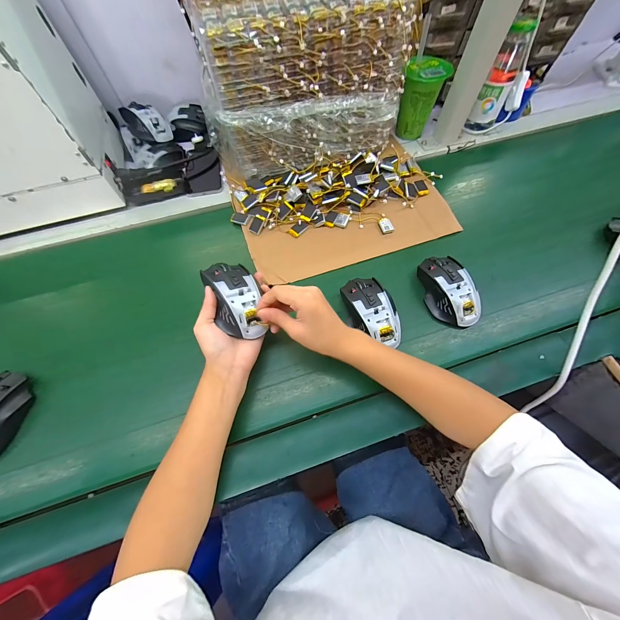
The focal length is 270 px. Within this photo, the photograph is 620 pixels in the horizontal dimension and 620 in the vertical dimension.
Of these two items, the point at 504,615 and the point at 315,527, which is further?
the point at 315,527

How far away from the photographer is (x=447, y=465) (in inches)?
19.55

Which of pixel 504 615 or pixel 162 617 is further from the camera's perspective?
pixel 162 617

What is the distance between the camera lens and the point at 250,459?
31.7 centimetres

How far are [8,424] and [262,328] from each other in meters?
0.341

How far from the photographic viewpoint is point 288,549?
0.377m

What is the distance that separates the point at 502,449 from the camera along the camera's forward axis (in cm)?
27.8

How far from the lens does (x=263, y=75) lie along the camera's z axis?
391mm

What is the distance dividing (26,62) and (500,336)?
2.380ft

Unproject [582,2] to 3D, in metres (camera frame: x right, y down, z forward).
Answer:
(0.534, -0.604, 0.528)

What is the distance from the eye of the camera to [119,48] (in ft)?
1.679

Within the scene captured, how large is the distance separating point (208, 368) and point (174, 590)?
193 millimetres

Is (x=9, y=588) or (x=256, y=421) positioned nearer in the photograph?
(x=256, y=421)

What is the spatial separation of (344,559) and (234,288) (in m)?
0.365

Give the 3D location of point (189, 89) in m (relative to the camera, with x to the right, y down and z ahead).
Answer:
(-0.266, -0.486, 0.594)

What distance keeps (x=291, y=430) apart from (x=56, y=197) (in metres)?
0.542

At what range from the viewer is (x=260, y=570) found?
36.7 centimetres

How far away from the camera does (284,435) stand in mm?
329

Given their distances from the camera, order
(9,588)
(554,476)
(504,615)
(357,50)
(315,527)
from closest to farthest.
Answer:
(504,615) → (554,476) → (357,50) → (315,527) → (9,588)

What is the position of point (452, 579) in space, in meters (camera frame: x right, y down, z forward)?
(0.125, 0.237, 0.237)

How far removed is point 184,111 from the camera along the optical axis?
59.1 cm

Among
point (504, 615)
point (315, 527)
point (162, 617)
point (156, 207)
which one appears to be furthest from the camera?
point (156, 207)

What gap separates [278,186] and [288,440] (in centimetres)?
41.6
